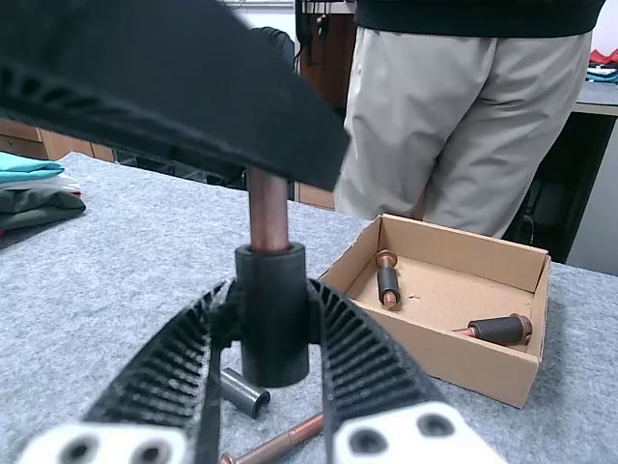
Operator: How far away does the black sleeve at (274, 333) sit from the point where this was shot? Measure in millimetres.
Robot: Looks like 117 millimetres.
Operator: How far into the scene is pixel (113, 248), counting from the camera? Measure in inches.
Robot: Depth: 18.1 inches.
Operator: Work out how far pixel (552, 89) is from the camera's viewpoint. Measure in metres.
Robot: Around 0.598 metres.
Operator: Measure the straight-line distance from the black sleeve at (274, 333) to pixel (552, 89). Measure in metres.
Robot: Roughly 0.629 metres.
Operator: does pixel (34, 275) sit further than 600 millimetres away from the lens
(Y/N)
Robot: N.
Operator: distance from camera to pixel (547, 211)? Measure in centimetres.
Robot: 166.4 centimetres or so.
